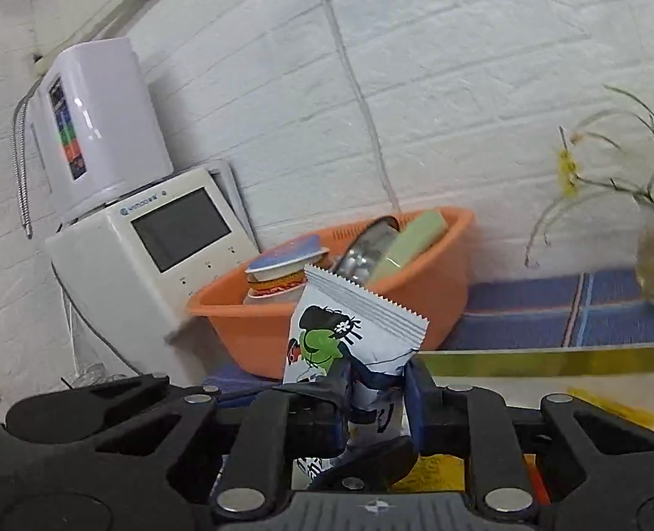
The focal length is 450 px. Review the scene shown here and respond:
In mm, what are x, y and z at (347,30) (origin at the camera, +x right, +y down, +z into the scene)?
(21, -318, 562)

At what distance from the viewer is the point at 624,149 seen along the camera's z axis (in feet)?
1.334

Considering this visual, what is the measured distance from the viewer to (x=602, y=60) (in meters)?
0.396

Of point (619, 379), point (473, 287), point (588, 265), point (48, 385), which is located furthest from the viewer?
point (48, 385)

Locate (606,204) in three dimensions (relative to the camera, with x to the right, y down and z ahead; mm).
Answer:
(327, -71, 460)

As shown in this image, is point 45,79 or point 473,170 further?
point 45,79

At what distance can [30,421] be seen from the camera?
0.449ft

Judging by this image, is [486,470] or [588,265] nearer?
[486,470]

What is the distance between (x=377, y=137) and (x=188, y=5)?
1.464 feet

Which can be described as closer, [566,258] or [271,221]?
[566,258]

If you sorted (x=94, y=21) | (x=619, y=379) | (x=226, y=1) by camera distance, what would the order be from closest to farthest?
1. (x=619, y=379)
2. (x=226, y=1)
3. (x=94, y=21)

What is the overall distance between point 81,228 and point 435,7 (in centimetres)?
66.1

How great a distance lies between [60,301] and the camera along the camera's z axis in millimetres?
969

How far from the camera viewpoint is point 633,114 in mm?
397

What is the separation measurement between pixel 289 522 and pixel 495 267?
1.894 ft

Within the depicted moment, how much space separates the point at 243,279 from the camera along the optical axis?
0.632m

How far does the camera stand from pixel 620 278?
45.8cm

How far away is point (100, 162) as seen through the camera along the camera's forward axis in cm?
66.9

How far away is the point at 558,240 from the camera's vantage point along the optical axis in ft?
1.685

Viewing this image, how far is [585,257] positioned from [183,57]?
743 millimetres

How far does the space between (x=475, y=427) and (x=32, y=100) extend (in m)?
0.964

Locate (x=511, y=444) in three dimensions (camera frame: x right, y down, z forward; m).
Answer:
(0.031, 0.031, 0.069)

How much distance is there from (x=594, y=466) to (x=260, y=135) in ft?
2.384
